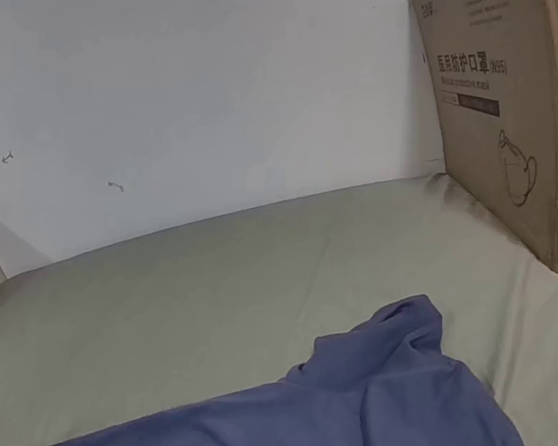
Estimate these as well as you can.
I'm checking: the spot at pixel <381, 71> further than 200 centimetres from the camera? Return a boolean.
False
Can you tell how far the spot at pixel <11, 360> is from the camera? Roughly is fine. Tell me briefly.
Depth: 62 centimetres.
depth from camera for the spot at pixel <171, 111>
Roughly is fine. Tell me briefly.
Looks like 109 centimetres.
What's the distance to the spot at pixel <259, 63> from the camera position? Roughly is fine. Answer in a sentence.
The depth is 104 centimetres.
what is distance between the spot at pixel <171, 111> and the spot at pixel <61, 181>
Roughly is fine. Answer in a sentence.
It comes to 42 centimetres.
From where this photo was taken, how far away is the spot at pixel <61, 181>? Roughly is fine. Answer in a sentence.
The camera is 116 centimetres from the spot at pixel <61, 181>.
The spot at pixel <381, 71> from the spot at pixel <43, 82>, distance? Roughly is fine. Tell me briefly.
approx 95 centimetres
